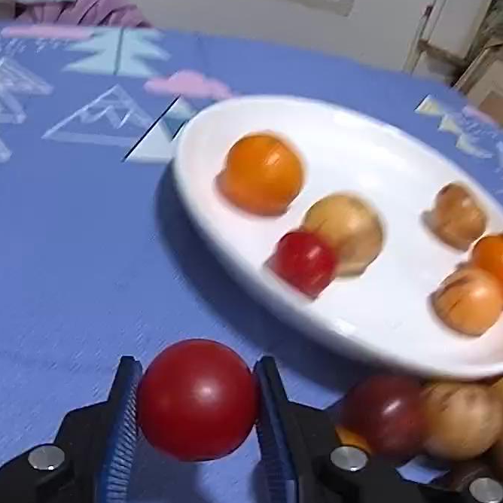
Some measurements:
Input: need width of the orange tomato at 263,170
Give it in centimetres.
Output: 4.4 cm
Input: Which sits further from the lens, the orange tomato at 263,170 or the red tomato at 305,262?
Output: the orange tomato
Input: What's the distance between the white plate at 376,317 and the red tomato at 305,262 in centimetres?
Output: 5.4 cm
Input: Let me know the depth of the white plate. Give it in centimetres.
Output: 22.5 cm
